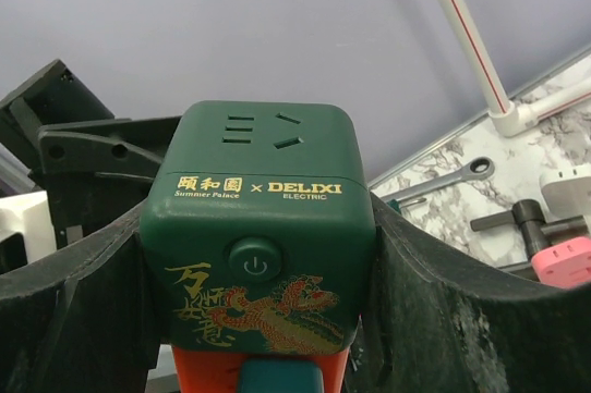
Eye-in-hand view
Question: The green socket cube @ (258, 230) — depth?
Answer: 9.3 centimeters

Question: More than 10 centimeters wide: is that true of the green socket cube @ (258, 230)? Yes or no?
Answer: no

